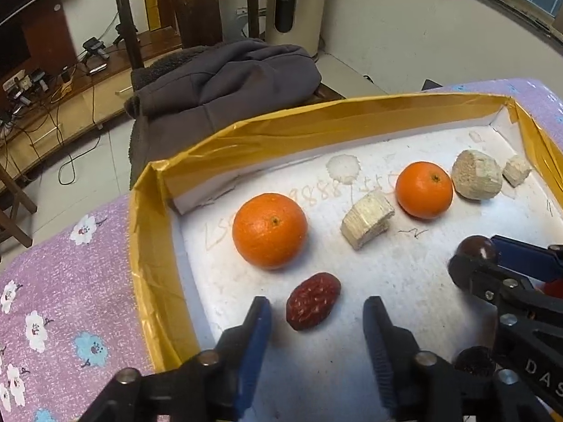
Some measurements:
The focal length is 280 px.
Q1. Would a 4 cm slot accommodate the wrinkled red date widthwise? Answer yes or no.
A1. yes

Q2. Where in the image can you see a grey jacket?
A2. (223, 83)

